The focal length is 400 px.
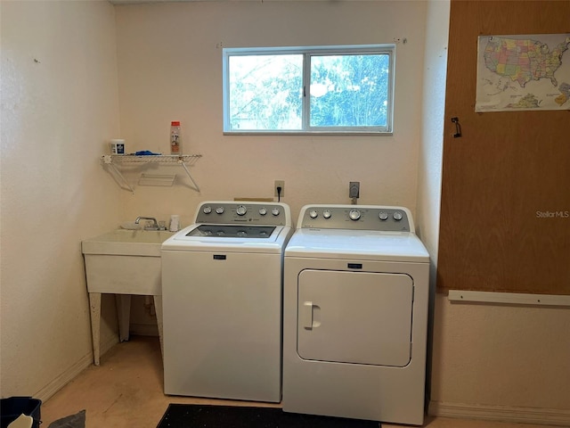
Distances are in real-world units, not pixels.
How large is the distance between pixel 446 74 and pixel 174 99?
1.72 m

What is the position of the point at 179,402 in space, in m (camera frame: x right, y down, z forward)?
(-0.56, 0.99, 2.09)

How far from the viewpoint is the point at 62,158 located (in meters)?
2.17

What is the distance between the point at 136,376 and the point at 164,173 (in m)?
1.30

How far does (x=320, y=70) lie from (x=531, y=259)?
1.67 metres

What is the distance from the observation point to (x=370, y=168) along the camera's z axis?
254 cm

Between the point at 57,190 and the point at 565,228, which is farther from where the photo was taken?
the point at 57,190

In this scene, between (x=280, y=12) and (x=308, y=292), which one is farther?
(x=280, y=12)

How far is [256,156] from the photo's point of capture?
2.64m

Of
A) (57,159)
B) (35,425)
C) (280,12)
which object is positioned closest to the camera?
(35,425)

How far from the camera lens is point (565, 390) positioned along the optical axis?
1.92 meters

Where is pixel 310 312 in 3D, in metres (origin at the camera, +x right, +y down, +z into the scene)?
(0.12, 0.47, 1.90)

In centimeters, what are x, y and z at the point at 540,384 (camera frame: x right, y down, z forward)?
(125, 83, 194)

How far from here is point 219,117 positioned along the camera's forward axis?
8.68ft

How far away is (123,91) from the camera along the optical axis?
107 inches

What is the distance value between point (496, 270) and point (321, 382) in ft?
3.28

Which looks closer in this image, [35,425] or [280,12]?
[35,425]

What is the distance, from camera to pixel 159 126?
8.89 ft

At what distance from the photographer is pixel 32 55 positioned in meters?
1.94

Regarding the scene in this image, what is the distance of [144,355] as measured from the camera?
2.59 m

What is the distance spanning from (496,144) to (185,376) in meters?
1.92

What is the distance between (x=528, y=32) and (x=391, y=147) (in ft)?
3.08

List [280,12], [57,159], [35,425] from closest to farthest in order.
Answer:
[35,425]
[57,159]
[280,12]
